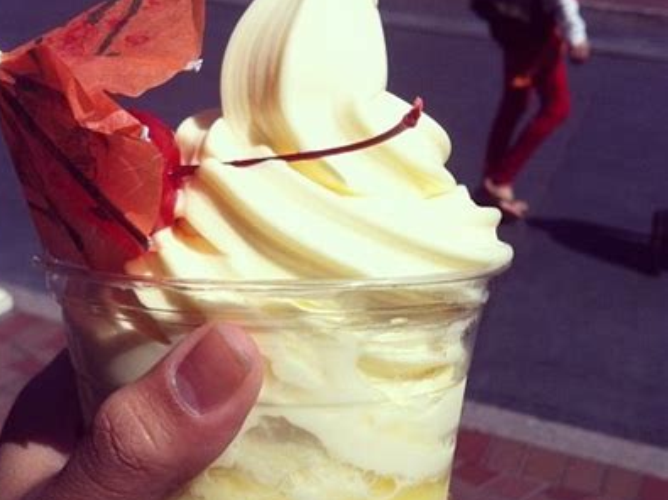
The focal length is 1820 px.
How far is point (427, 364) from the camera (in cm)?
38.0
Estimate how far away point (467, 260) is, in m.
0.38
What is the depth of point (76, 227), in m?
0.37
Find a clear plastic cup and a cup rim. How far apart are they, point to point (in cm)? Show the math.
Clear plastic cup: pixel (291, 499), depth ≈ 37.5 cm
Cup rim: pixel (264, 284), depth ≈ 36.6 cm
Difference across the image ≈ 4.4 cm
Depth difference = 37.5 - 36.6 = 0.9 cm
Total distance = √(difference across the image² + depth difference²) = √(4.4² + 0.9²) = 4.5 cm
